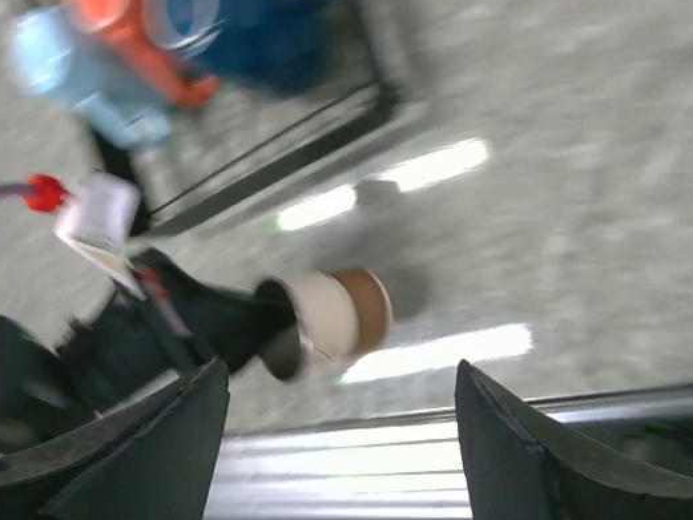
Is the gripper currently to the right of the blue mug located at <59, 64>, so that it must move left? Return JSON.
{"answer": true}
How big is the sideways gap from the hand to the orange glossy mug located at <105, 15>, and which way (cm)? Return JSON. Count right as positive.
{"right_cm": -17.5}
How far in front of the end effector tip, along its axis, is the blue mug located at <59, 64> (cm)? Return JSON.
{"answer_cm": 31.0}
